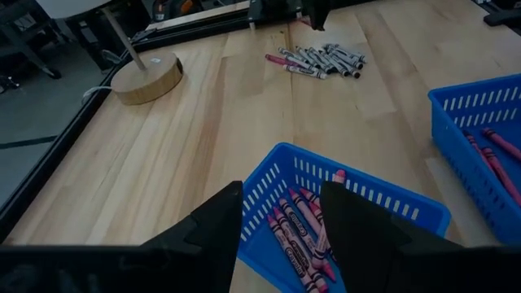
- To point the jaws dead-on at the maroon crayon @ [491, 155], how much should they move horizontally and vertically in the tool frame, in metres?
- Right 0.214m, down 0.037m.
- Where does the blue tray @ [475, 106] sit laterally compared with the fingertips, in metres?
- Right 0.211m.
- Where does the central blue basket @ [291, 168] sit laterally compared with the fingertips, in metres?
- Right 0.020m.
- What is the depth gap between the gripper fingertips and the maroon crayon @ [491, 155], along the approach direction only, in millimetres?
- 142mm.
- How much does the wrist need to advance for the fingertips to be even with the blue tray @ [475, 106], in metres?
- 0.175m.
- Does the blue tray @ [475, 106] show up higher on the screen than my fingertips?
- Yes.
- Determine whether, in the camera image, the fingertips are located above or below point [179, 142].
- Below.
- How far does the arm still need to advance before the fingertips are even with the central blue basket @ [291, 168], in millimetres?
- 152mm.
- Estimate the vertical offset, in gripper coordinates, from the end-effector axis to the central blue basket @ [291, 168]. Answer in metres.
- Down 0.056m.
